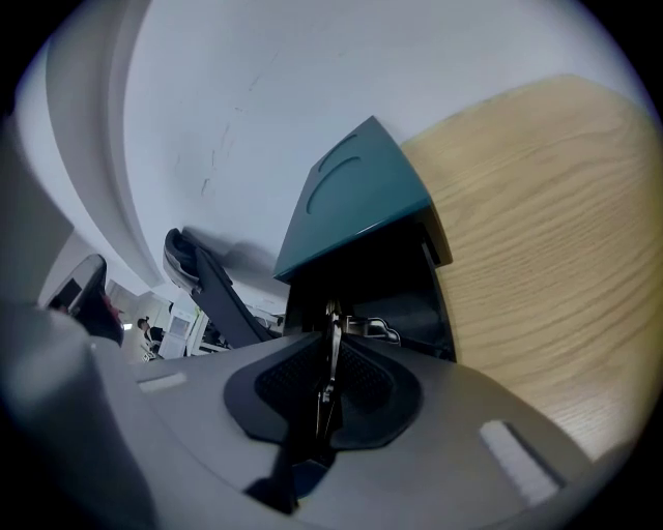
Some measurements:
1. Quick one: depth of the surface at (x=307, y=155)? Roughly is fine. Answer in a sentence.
The surface at (x=307, y=155) appears at a camera distance of 27 cm.
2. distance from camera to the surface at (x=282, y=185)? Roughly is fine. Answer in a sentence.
Measured from the camera, the surface at (x=282, y=185) is 33 cm away.
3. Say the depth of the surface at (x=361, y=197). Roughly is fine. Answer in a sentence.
The distance from the camera to the surface at (x=361, y=197) is 11 cm.
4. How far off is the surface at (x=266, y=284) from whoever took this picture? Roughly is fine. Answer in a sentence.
Looking through the camera, the surface at (x=266, y=284) is about 88 cm away.
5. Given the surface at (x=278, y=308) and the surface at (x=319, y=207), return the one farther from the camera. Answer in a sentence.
Out of the surface at (x=278, y=308) and the surface at (x=319, y=207), the one further from the camera is the surface at (x=278, y=308).
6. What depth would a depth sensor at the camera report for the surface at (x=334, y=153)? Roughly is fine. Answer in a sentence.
Looking through the camera, the surface at (x=334, y=153) is about 22 cm away.
